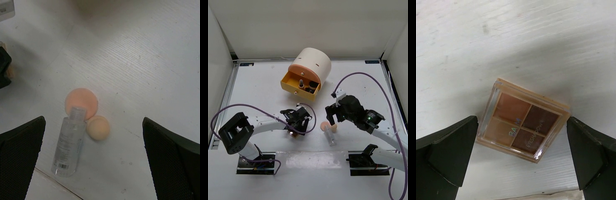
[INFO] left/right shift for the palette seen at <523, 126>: Right by 2 millimeters.
